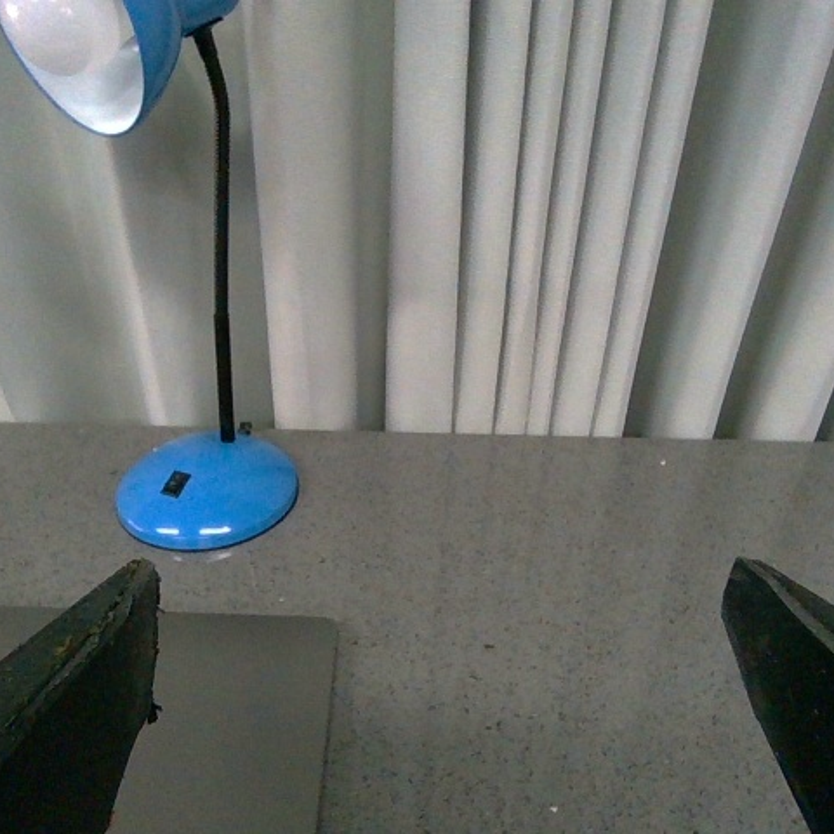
hand-cam up/down offset from the gripper axis to the blue shade at pixel (94,52) (millimetres; use signs: + is up): 59
claw alignment to the laptop at pixel (226,711) (millimetres; positive means right and up): (-86, -247)
the blue shade at pixel (94,52) distance from lens (millimetres): 353
lateral correction for the blue shade at pixel (94,52) (millimetres; use signs: + is right): -153
